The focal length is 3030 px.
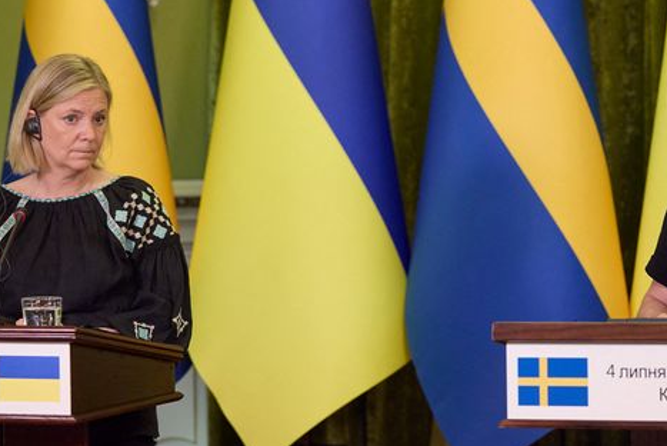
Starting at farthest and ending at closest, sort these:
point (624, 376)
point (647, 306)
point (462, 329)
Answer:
point (462, 329), point (647, 306), point (624, 376)

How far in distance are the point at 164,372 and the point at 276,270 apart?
6.80 ft

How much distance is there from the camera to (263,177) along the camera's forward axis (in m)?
7.74

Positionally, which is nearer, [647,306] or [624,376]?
[624,376]

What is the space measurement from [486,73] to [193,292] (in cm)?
94

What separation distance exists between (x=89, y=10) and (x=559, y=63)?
4.18ft

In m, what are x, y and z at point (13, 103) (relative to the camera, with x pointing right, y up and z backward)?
(-0.87, 0.32, -8.23)

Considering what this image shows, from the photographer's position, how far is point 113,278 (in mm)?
5642

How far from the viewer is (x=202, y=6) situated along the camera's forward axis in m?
9.03

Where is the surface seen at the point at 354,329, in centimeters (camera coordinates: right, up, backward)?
(5, -27, -756)

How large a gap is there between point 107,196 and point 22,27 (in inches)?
118

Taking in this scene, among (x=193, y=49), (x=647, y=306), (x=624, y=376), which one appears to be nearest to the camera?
(x=624, y=376)

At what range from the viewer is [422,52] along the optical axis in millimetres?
8644

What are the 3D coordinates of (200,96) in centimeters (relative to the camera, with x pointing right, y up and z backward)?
(-40, 38, -906)

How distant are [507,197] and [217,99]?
0.95m

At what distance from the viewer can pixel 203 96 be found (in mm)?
9056

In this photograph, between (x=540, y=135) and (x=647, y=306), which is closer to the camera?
(x=647, y=306)

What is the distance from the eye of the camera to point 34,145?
19.3 ft

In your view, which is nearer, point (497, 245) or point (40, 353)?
point (40, 353)

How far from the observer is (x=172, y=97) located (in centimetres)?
907

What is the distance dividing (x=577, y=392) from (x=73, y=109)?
5.80ft

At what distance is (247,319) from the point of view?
7.63 metres

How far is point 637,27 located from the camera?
8.44 metres
